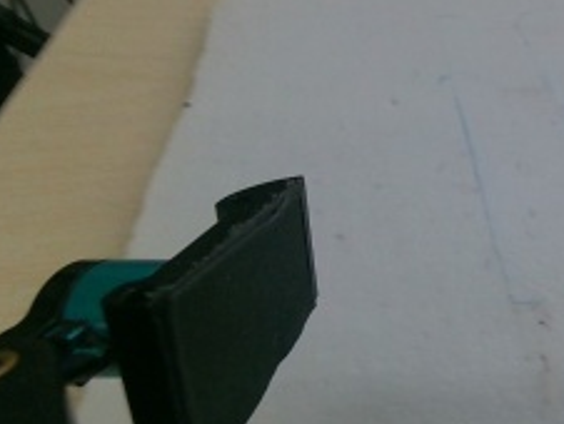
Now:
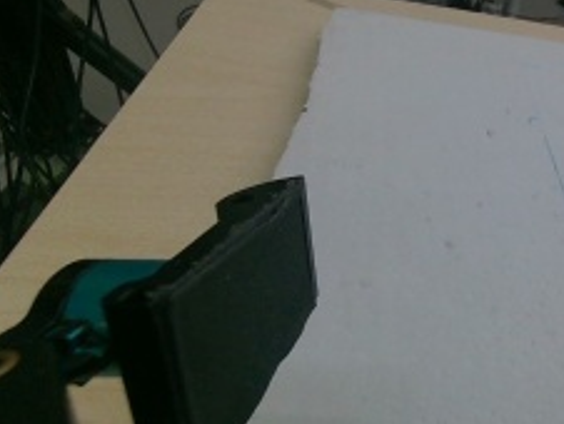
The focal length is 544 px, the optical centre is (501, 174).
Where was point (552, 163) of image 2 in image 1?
[462, 126]
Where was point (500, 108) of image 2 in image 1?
[408, 71]
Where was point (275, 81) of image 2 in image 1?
[166, 72]
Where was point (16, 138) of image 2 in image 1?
out of view
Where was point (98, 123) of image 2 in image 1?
hidden
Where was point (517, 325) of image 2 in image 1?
[410, 317]
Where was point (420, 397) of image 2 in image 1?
[298, 413]
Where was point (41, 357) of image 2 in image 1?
on the gripper
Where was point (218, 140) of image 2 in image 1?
[100, 150]
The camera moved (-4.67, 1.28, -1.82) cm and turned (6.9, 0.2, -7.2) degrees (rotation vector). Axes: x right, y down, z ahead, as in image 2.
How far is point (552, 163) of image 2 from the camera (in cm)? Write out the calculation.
Same point in image 1: (462, 126)
Lens distortion: small
Without the rotation = (462, 126) rotated by (-6.9, -0.2, 7.2) degrees = (462, 187)
Parallax in x = 462 - 552 = -90 px
Pixels from centre = 462 - 501 = -39 px
Depth = (focal length × move right - pixels from centre × move ahead) / parallax = (544 × (-4.67) - (-39) × (-1.82)) / (-90) = (-2540.48 - 70.98) / (-90) = -2611.46 / (-90) = 29.0 cm
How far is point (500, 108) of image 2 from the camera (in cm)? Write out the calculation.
Same point in image 1: (408, 71)
Lens distortion: small
Without the rotation = (408, 71) rotated by (-6.9, -0.2, 7.2) degrees = (417, 127)
Parallax in x = 417 - 500 = -83 px
Pixels from centre = 417 - 501 = -84 px
Depth = (focal length × move right - pixels from centre × move ahead) / parallax = (544 × (-4.67) - (-84) × (-1.82)) / (-83) = (-2540.48 - 152.88) / (-83) = -2693.36 / (-83) = 32.5 cm
